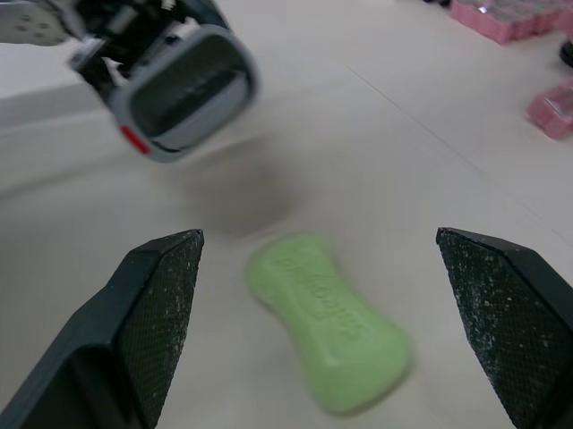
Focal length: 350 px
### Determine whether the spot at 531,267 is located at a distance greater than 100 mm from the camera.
No.

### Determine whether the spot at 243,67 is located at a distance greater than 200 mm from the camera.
No.

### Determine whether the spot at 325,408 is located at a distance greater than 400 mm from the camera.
No.

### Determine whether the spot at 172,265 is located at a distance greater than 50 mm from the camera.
Yes.

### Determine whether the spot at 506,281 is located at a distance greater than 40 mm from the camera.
Yes.

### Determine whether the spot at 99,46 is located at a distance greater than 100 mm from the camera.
Yes.

